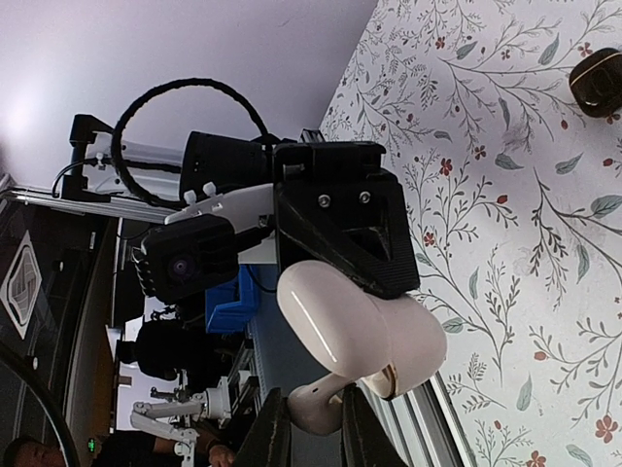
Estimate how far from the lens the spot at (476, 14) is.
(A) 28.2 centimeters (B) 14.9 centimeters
A
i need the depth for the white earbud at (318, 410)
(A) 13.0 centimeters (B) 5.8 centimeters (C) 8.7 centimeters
C
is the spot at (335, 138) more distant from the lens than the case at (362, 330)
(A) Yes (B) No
A
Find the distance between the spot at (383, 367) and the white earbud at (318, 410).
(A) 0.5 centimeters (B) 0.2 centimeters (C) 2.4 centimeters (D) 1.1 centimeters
C
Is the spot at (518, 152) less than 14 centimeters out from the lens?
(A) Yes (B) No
B
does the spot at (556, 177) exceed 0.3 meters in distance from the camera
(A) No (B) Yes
A
